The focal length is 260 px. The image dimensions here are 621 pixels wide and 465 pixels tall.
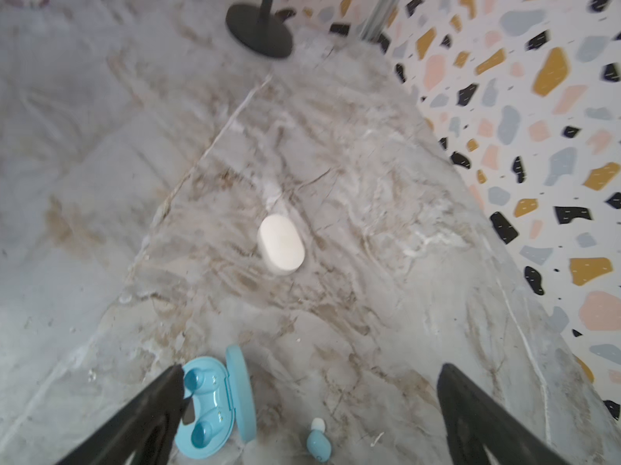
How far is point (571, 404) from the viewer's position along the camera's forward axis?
0.363 meters

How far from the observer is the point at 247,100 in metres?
0.368

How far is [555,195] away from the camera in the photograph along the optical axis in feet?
1.390

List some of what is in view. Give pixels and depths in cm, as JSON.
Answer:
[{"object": "desk", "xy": [348, 181], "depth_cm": 37.9}, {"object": "blue bud", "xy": [317, 441], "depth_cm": 21.2}, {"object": "open blue case", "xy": [213, 402], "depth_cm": 19.1}]

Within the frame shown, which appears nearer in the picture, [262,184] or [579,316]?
[262,184]

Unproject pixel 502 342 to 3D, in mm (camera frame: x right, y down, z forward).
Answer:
(268, 143, 362)

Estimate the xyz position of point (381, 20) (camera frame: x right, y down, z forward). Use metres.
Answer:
(0.171, -0.479, 0.625)

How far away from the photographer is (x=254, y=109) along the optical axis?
14.41 inches

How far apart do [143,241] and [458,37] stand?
628mm

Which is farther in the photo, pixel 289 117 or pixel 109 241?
pixel 289 117

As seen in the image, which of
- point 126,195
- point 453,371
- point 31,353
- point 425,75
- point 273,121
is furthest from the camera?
point 425,75

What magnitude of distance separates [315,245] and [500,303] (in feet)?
1.021

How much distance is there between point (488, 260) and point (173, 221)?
0.468 m

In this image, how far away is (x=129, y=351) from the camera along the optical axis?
0.200 meters

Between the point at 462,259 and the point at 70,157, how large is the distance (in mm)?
499

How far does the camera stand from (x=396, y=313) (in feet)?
1.023

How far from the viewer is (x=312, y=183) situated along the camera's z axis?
349 mm

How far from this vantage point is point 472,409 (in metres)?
0.076
